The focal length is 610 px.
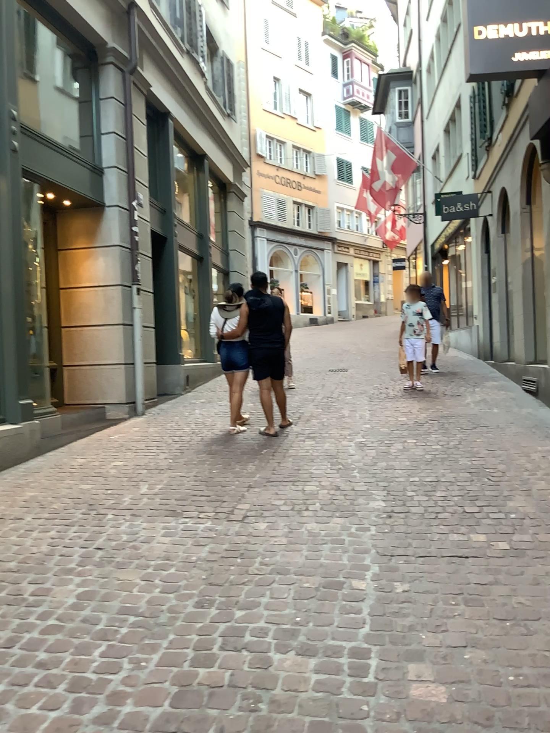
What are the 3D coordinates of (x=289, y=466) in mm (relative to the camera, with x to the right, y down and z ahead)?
(124, 865, 4871)

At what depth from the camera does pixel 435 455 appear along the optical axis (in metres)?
4.92

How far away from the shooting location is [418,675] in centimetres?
208

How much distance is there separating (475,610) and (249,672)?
38.3 inches

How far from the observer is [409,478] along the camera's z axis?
14.4 feet

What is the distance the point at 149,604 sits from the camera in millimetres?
2697

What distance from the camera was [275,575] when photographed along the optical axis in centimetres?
292

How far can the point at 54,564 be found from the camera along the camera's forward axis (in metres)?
3.17

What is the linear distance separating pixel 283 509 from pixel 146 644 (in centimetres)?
161

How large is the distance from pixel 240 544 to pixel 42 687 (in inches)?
53.4

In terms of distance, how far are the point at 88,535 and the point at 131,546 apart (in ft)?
1.17

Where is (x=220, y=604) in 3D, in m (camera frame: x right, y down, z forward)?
(-0.23, 1.07, 2.66)

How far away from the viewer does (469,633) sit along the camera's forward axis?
7.62 feet

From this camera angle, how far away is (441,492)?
402 centimetres

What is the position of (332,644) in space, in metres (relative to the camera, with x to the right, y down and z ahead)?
(0.22, 1.08, 2.30)

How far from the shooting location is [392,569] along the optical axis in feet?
9.57
